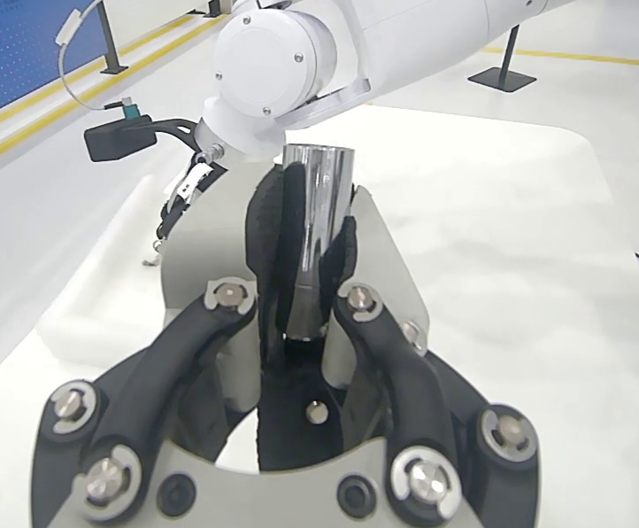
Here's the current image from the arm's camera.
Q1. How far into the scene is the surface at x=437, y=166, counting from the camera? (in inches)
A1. Approx. 25.3 in

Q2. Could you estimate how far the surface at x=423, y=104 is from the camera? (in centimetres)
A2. Approx. 225.0 cm

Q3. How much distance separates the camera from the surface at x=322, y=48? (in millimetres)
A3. Approx. 286 mm

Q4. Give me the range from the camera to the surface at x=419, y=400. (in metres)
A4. Approx. 0.078 m

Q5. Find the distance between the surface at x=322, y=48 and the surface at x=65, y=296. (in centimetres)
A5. Approx. 33.0 cm

